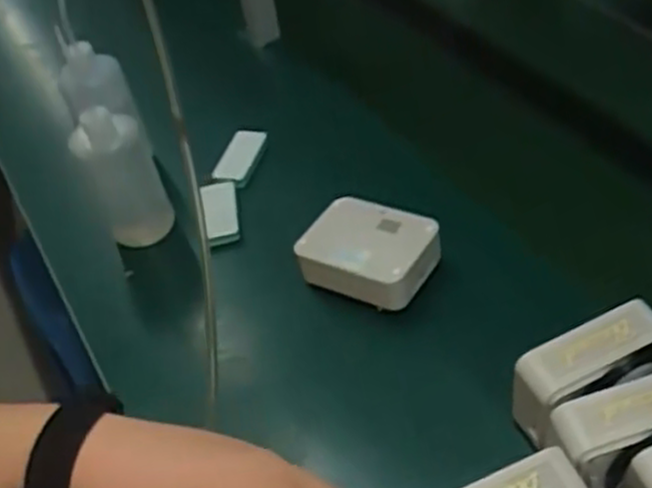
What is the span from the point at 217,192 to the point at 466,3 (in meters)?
0.56

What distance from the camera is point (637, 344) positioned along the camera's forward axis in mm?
585

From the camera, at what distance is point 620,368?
579 millimetres

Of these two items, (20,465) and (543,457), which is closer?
(20,465)

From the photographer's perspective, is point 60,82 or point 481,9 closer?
point 60,82

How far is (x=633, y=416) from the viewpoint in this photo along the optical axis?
54.4 cm

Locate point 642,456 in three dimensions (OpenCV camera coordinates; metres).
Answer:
(0.220, 0.148, 0.529)

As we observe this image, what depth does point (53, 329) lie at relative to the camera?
1.32 metres

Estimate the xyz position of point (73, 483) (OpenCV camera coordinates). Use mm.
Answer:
(-116, 111, 366)

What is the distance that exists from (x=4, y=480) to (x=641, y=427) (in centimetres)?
41.0

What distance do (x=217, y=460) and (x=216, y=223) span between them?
1.850 ft

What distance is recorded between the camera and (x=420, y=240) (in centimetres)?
74.7

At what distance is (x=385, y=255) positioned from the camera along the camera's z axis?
2.425ft

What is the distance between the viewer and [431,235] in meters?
0.75

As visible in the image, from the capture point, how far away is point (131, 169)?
839mm

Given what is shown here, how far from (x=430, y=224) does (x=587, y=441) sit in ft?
0.90

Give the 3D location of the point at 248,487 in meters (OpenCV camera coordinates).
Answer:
(-0.037, 0.118, 0.378)

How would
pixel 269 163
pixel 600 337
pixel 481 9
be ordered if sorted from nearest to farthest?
1. pixel 600 337
2. pixel 269 163
3. pixel 481 9

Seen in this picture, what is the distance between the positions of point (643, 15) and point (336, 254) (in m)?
0.55

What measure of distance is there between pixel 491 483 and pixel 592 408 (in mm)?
97

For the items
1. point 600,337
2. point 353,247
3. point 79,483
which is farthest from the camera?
point 353,247

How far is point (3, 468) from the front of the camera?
0.37 metres

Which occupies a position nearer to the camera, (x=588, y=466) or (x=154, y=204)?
(x=588, y=466)
